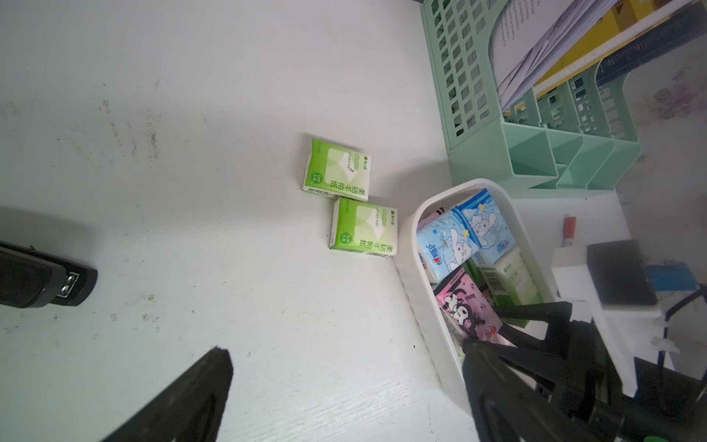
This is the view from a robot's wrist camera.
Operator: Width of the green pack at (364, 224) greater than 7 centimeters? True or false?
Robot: False
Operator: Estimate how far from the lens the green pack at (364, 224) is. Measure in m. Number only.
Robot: 0.274
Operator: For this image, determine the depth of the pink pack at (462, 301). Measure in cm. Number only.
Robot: 27.3
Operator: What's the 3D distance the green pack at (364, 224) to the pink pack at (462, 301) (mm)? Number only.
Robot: 134
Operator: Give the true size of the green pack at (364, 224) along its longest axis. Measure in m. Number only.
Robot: 0.076
